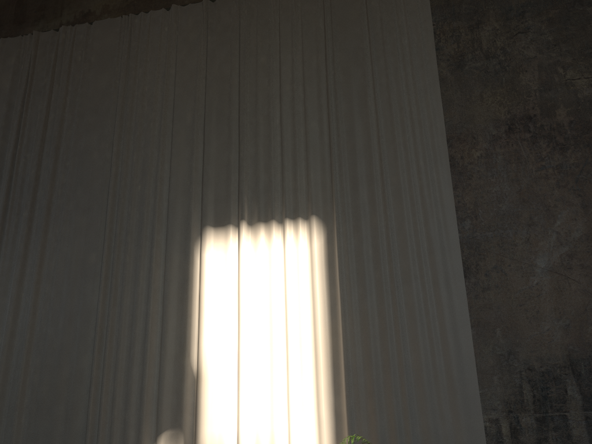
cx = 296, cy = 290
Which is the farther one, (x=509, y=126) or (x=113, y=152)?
(x=113, y=152)

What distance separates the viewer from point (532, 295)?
21.2 ft

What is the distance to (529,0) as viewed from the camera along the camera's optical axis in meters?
7.69

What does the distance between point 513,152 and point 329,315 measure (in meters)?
3.44

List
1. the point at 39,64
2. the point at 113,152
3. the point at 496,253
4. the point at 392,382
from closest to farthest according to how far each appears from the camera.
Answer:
the point at 392,382 → the point at 496,253 → the point at 113,152 → the point at 39,64

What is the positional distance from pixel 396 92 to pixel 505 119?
5.22ft

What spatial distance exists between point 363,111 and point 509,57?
229 cm

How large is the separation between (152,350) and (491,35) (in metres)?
6.82

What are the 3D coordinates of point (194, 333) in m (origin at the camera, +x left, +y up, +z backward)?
(1.42, -0.59, -7.09)

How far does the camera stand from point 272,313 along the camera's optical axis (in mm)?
6881

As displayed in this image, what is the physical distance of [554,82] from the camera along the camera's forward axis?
285 inches

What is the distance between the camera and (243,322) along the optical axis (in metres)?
6.87

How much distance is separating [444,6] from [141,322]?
6.71m

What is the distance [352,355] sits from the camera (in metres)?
6.55

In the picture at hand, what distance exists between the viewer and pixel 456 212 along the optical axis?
275 inches

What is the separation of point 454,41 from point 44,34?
283 inches

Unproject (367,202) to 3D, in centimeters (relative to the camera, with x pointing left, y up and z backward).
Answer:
(-101, 123, -711)

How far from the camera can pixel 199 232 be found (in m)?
7.54

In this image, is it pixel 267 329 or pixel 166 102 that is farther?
pixel 166 102

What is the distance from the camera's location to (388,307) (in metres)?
6.59

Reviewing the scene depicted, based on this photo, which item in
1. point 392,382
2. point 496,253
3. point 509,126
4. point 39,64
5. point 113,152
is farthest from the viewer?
point 39,64

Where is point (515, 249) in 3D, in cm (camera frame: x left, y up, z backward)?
(-289, 54, -668)

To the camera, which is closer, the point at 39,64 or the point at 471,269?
the point at 471,269
